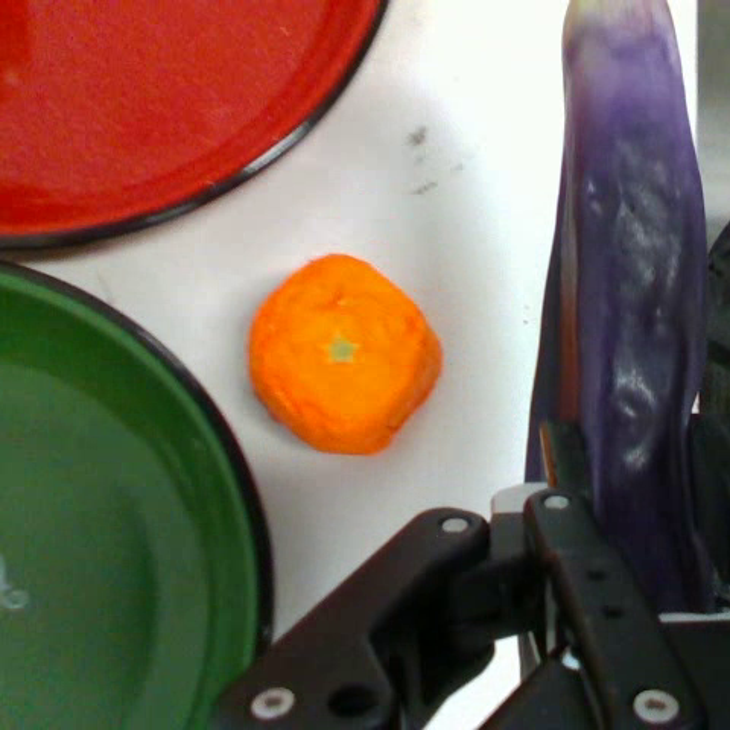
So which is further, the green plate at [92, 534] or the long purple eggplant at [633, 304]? the green plate
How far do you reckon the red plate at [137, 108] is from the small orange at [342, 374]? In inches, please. approx. 5.0 inches
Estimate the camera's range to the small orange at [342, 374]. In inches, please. approx. 10.6 inches
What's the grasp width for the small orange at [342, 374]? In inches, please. approx. 2.2 inches
